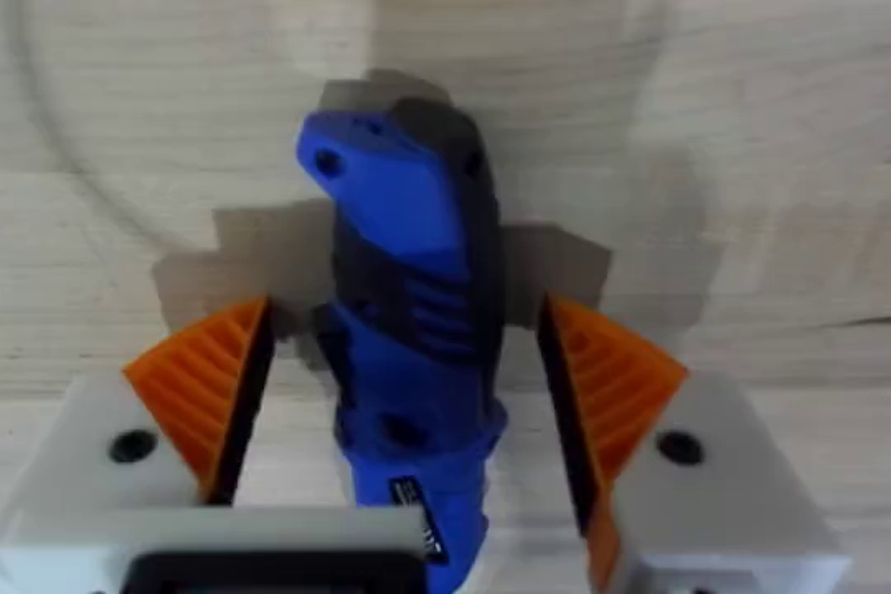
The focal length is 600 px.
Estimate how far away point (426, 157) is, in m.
0.134
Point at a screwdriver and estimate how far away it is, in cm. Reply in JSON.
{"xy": [408, 314], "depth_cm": 15.6}
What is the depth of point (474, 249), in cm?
15.1
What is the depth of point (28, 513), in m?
0.131
